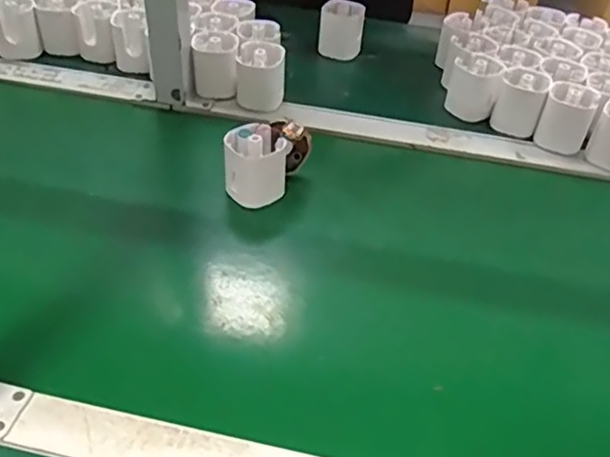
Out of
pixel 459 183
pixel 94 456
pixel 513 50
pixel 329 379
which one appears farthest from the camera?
pixel 459 183

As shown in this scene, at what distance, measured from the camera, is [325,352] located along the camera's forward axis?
0.613 meters

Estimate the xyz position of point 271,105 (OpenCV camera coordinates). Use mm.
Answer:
(-41, -151, 759)

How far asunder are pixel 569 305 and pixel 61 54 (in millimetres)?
701

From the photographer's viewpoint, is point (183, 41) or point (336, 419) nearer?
point (336, 419)

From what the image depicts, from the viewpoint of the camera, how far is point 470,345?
2.104 ft

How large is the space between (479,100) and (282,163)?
0.943 feet

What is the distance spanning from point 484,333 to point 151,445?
1.193ft

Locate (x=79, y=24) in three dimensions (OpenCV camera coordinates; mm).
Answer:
(-290, -261, 797)

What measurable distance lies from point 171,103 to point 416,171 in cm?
39.1

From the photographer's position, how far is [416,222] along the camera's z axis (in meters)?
0.966

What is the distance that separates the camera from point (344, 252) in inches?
23.55

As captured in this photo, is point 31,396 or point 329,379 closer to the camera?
point 31,396

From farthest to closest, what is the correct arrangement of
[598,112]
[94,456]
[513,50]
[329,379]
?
[513,50], [598,112], [329,379], [94,456]

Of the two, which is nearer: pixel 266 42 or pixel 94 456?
pixel 94 456

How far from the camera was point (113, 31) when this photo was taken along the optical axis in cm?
77.8

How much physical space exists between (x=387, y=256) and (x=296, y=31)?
41.0cm

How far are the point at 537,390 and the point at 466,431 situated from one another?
84 mm

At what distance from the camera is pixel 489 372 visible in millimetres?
643

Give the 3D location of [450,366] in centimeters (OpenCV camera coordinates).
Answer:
(15.0, 14.2, 64.2)

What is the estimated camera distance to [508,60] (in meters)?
0.769

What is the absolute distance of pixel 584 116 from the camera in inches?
27.87

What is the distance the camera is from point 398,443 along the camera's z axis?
0.635 metres
